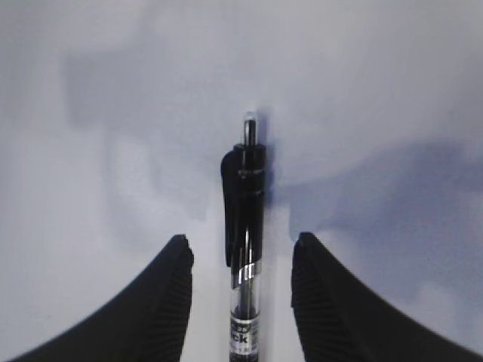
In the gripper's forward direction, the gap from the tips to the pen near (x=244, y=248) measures 0.01 m.
